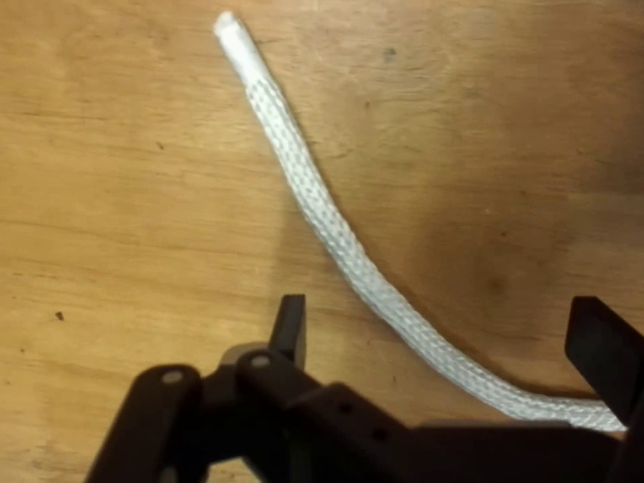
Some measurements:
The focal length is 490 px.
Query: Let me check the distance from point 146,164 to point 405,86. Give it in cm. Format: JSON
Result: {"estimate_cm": 11.3}
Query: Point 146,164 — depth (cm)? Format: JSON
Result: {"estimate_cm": 21.4}
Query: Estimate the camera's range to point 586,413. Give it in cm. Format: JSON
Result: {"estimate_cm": 21.0}
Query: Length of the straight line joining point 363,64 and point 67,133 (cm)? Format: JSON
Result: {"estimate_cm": 12.9}
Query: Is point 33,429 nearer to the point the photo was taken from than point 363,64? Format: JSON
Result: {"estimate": false}
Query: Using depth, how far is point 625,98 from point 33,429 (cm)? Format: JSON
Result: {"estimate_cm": 31.2}
